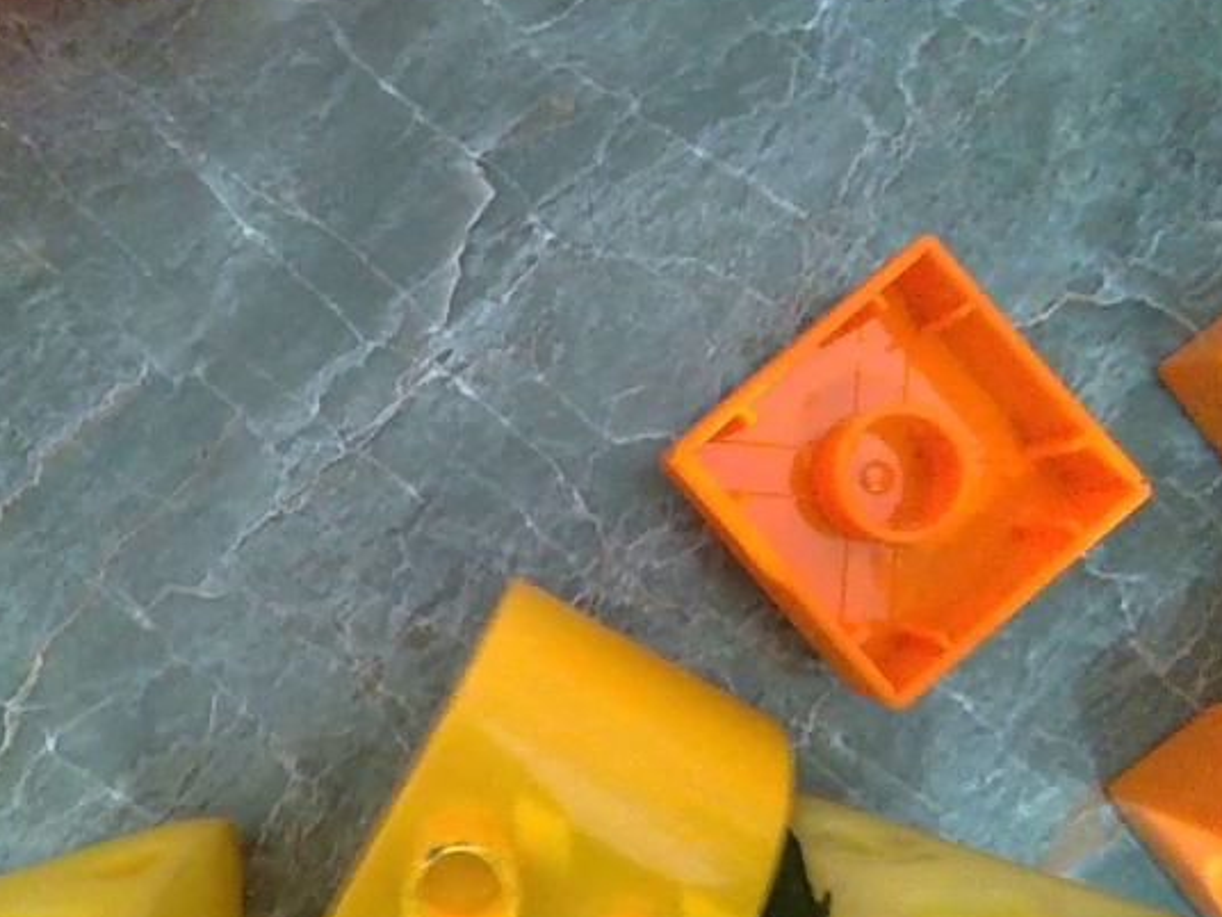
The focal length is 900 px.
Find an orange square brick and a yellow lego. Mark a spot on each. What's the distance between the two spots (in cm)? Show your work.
Orange square brick: pixel (903, 477), depth ≈ 8.7 cm
Yellow lego: pixel (555, 895), depth ≈ 7.4 cm
Offset in the image plane ≈ 4.9 cm
Depth offset = 8.7 - 7.4 = 1.3 cm
Distance = sqrt(offset in the image plane^2 + depth offset^2) = sqrt(4.9^2 + 1.3^2) = 5.1 cm
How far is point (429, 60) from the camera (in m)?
0.097
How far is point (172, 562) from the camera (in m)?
0.095
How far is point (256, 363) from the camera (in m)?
0.096
